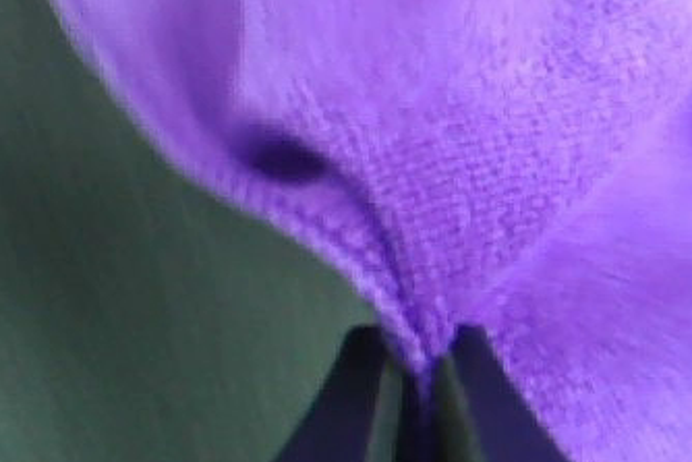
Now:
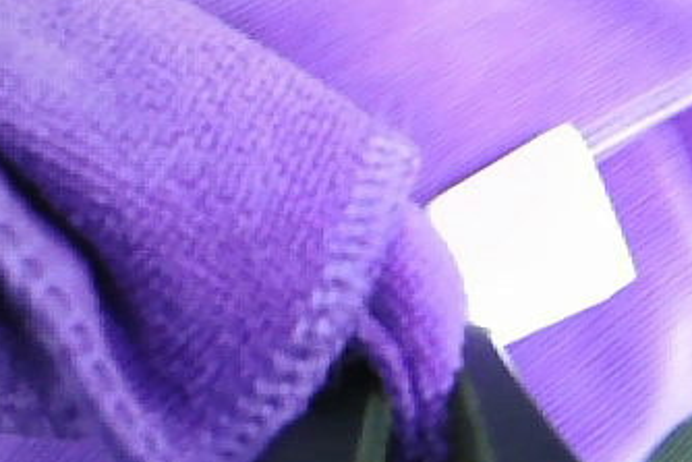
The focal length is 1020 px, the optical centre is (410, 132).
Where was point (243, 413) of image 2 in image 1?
moved
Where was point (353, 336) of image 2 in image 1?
moved
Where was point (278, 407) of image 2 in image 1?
moved
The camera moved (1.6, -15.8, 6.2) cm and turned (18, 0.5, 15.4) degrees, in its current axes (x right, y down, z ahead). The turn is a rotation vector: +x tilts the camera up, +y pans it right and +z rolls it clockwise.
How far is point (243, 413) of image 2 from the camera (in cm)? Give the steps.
In image 1: it moved, so can't triangulate
Estimated depth ≈ 9.2 cm
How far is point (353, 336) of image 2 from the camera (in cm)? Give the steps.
In image 1: it moved, so can't triangulate
Estimated depth ≈ 9.6 cm
